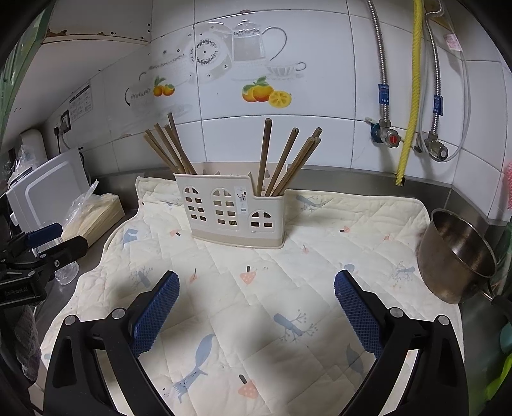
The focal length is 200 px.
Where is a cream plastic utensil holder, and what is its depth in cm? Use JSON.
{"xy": [224, 212], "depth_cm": 33.8}
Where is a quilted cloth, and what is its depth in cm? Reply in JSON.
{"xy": [256, 335], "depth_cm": 22.0}
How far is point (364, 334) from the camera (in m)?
0.069
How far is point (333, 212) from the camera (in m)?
0.404
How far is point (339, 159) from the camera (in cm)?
38.6
